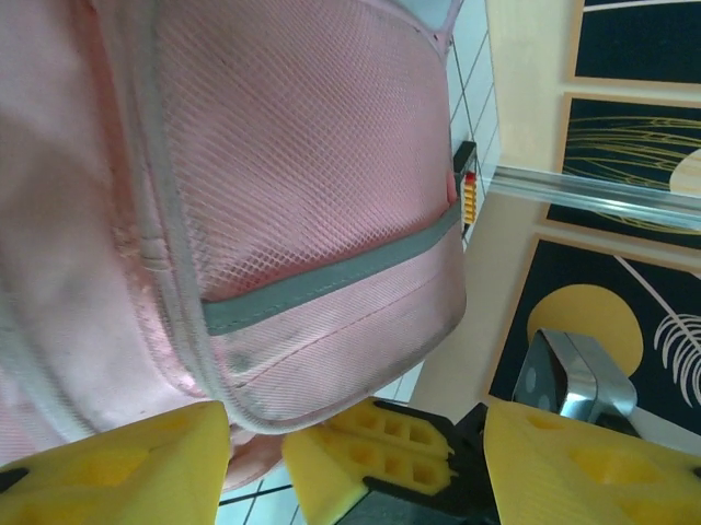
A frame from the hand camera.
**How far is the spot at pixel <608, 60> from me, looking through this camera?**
546 mm

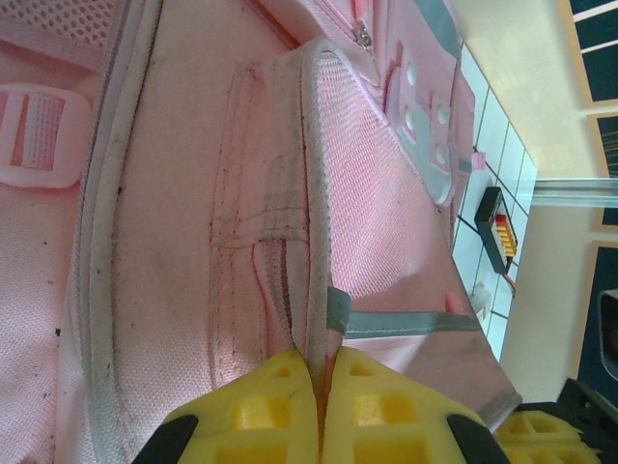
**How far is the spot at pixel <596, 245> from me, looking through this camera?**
711 mm

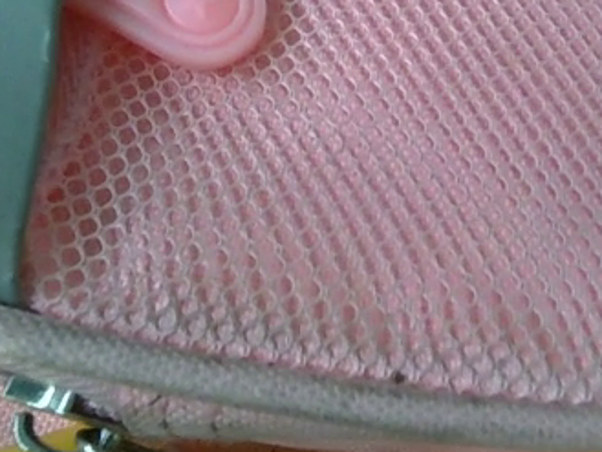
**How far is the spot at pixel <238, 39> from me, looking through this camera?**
79 mm

